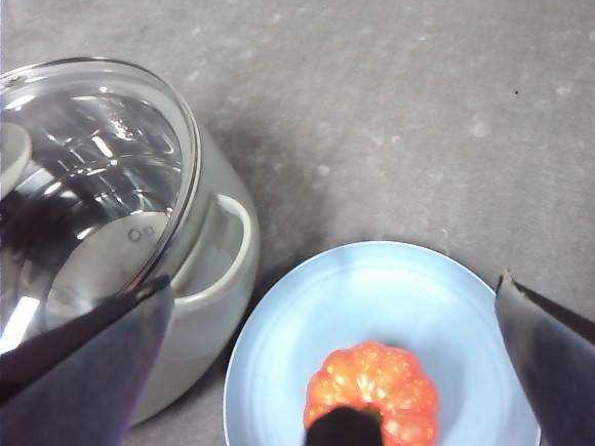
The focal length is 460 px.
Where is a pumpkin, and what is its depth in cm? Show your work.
Pixel: (374, 389)
Opposite edges: (311, 379), (438, 405)
Size in the image = √((438 − 311)² + (405 − 379)²) = 130 px
Actual size ≈ 7.4 cm
Distance = focal length × actual size ÷ size in the image = 460 × 7.4 ÷ 130 = 26.2 cm
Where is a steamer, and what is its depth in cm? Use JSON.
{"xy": [210, 291], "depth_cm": 24.1}
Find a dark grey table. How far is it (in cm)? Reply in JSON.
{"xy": [430, 77], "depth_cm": 46.2}
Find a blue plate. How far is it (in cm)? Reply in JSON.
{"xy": [360, 291], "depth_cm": 35.2}
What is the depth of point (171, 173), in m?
0.375
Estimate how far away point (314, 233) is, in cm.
38.9
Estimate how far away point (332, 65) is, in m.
0.495
